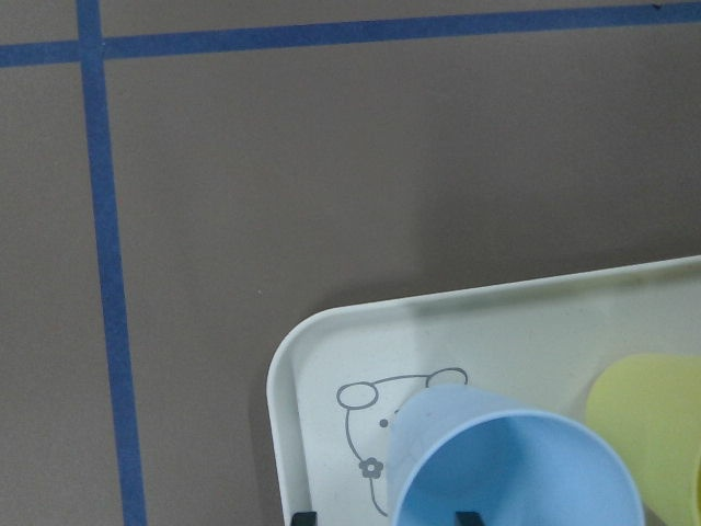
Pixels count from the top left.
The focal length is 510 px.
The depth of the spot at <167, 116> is 23 centimetres.
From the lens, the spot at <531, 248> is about 24 centimetres away.
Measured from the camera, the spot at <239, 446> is 23 centimetres away.
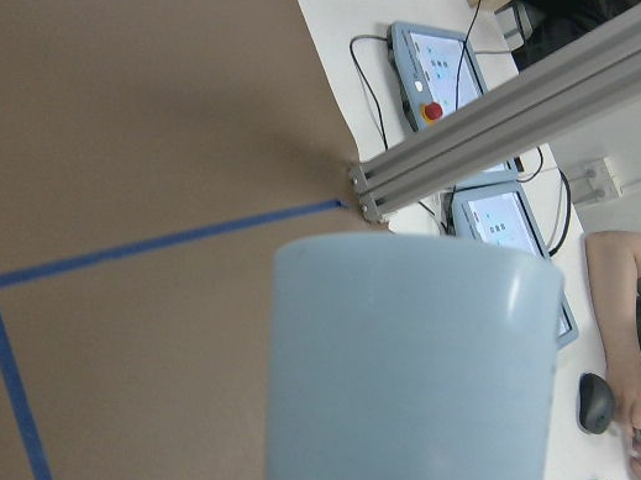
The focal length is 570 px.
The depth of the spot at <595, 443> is 98 centimetres.
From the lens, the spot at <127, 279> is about 46 centimetres away.
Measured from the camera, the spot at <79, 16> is 50 centimetres away.
